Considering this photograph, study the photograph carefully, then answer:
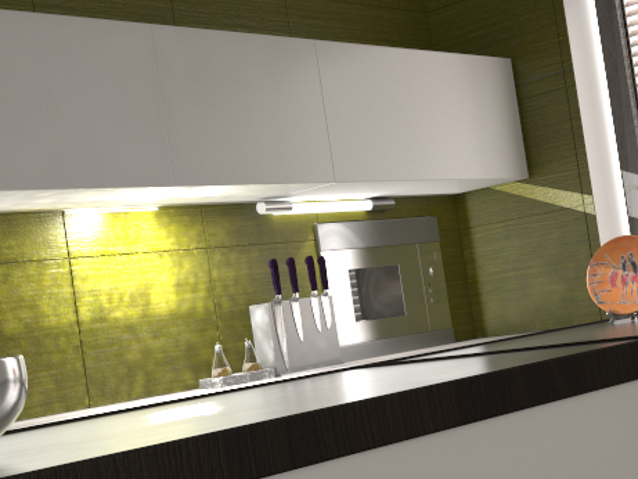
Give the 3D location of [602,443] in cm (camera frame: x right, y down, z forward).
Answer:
(38, 28, 168)

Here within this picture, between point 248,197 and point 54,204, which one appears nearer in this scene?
point 54,204

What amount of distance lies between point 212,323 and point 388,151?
0.78 meters

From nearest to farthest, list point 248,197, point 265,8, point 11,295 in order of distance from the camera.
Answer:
1. point 11,295
2. point 248,197
3. point 265,8

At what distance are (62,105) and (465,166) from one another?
5.43 feet

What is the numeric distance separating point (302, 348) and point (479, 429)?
226 cm

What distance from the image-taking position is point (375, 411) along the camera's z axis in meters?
1.33

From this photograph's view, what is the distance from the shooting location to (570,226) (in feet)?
14.4

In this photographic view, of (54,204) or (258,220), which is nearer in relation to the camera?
(54,204)

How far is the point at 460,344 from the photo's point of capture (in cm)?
430

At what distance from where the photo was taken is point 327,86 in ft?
12.2

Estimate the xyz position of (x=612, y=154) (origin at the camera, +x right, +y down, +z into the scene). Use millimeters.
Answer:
(1030, -297, 4471)

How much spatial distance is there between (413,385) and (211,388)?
6.50ft

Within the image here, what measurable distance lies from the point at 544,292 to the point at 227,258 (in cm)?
130

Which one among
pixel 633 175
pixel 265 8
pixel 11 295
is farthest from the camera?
pixel 633 175

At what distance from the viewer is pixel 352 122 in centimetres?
377

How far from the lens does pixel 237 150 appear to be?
3.38 m

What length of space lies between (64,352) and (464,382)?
198cm

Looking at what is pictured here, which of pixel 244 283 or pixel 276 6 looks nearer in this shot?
pixel 244 283

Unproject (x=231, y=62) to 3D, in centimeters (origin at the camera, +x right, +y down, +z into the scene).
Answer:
(-24, -49, 342)

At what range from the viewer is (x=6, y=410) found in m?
1.22

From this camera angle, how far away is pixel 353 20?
440 centimetres

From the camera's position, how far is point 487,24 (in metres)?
4.57
